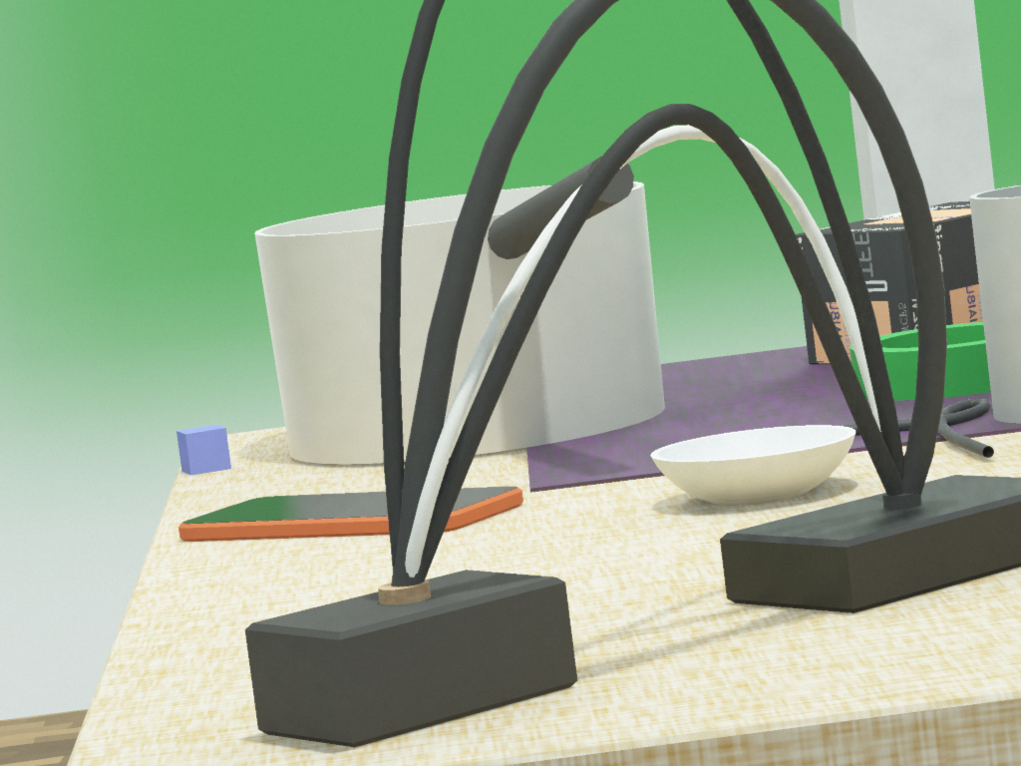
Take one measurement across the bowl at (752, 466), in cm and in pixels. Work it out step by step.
Actual span: about 7.5 cm
Endpoints: (666, 476), (845, 456)
Span in the image = sqrt((845 - 666)^2 + (476 - 456)^2) = 180 px
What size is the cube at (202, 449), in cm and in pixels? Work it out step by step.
Actual span: about 2.4 cm
Endpoints: (180, 453), (227, 446)
Span in the image = sqrt((227 - 180)^2 + (453 - 446)^2) = 48 px
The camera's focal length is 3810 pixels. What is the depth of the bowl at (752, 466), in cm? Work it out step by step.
Depth = focal length * actual span / span in the image = 3810 * 7.5 / 180 = 158.8 cm
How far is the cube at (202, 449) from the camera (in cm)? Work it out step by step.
Depth = focal length * actual span / span in the image = 3810 * 2.4 / 48 = 190.5 cm
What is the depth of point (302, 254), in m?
1.878
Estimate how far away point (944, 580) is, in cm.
134.6
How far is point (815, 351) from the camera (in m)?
2.056
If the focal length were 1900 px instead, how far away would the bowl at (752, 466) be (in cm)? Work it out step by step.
Depth = focal length * actual span / span in the image = 1900 * 7.5 / 180 = 79.2 cm
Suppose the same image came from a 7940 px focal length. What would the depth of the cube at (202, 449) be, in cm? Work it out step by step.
Depth = focal length * actual span / span in the image = 7940 * 2.4 / 48 = 397.0 cm
